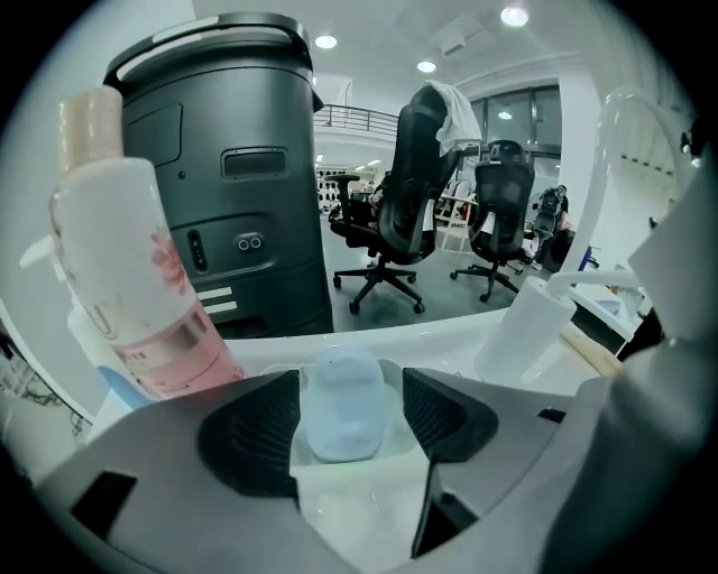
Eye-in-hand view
Can you tell me whether the point at column 213, row 206 or the point at column 447, row 253 is closer to the camera?
1) the point at column 447, row 253
2) the point at column 213, row 206
Answer: 2) the point at column 213, row 206
Need the closer of the point at column 373, row 295 and the point at column 413, row 176 to the camera.
1) the point at column 373, row 295
2) the point at column 413, row 176
Answer: 2) the point at column 413, row 176
is the point at column 376, row 269 behind the point at column 478, row 158 depth-wise
1) No
2) Yes
Answer: 1) No
Tell me the distance between the point at column 447, row 253 and the point at column 413, row 176.
1) 253.8cm
2) 175.6cm
Answer: 2) 175.6cm
Quick check: how far is the point at column 213, row 206 from the point at column 371, row 138?
1) 603.2cm
2) 1136.2cm
Answer: 1) 603.2cm
What is the Euclidean distance between the point at column 376, row 269 and the point at column 478, row 158?
1) 314.4cm
2) 169.1cm
3) 584.4cm
4) 1086.4cm
Answer: 3) 584.4cm
